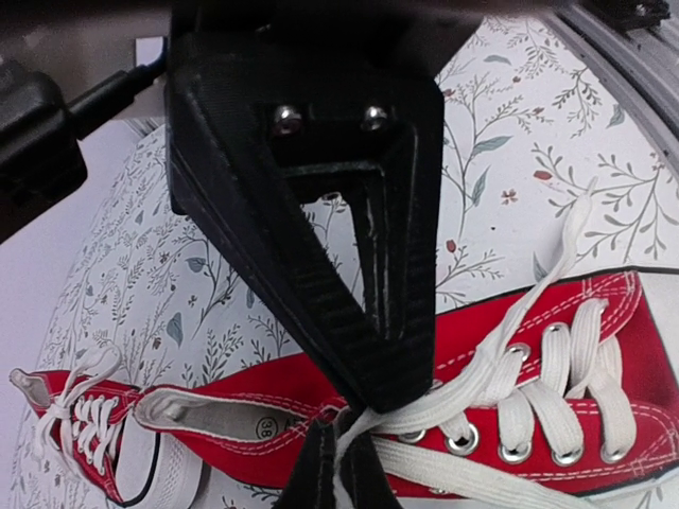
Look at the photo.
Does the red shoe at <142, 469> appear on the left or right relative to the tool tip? left
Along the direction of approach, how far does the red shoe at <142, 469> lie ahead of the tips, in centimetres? 2.0
